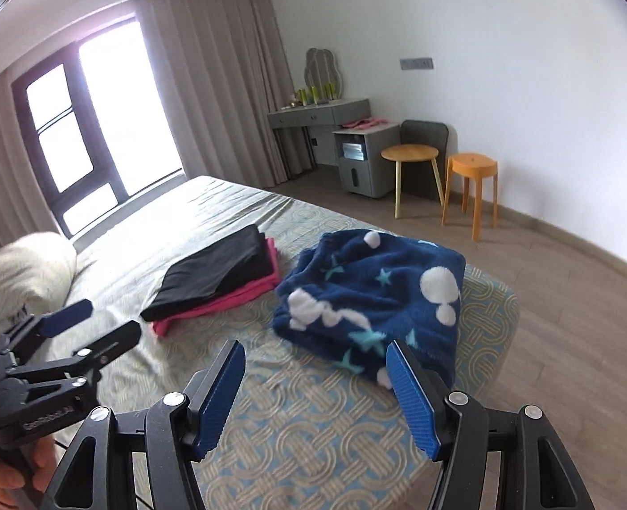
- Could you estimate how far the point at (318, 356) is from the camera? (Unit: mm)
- The point at (318, 356) sits about 377 millimetres away.
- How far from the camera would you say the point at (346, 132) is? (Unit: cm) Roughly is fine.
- Estimated at 180 centimetres.
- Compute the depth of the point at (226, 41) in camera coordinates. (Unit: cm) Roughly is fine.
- 170 centimetres or so.
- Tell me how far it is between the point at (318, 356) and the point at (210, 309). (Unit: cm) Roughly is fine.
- Somewhere around 24 centimetres.
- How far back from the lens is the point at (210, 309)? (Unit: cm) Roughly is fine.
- Roughly 49 centimetres from the viewpoint.
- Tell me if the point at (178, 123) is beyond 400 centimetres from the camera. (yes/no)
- No.
